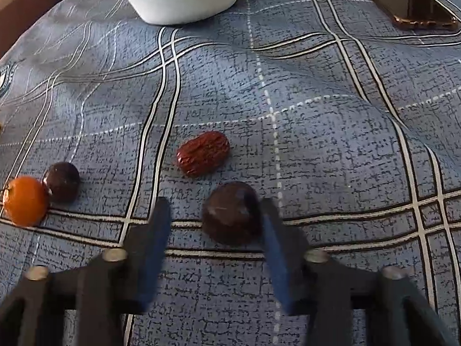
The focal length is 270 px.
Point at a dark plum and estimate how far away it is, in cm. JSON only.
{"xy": [232, 218], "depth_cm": 10.9}
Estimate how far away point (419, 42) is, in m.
0.16
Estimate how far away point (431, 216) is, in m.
0.09
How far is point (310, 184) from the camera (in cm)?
12.7
